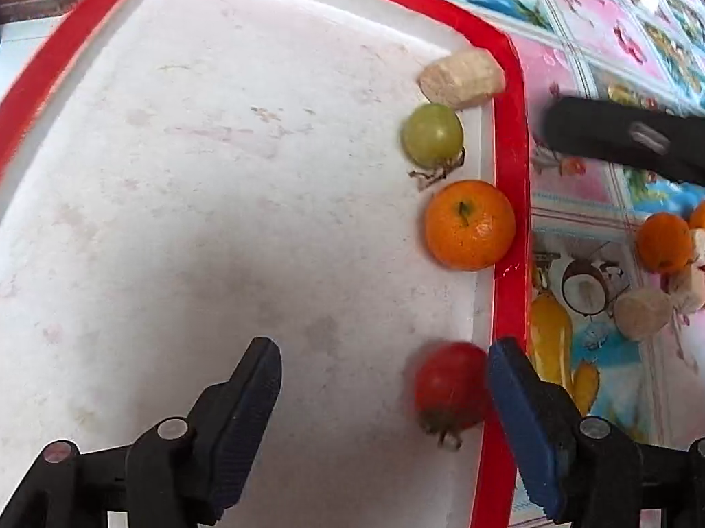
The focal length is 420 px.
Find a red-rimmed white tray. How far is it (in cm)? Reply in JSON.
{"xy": [508, 74], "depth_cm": 20.6}
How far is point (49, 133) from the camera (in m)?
0.129
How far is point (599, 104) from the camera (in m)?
0.104
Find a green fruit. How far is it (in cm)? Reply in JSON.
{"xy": [432, 133], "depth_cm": 17.0}
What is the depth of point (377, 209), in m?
0.170
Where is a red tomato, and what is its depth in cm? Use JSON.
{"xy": [450, 391], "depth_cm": 12.8}
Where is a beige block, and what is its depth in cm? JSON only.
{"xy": [463, 79], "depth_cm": 18.7}
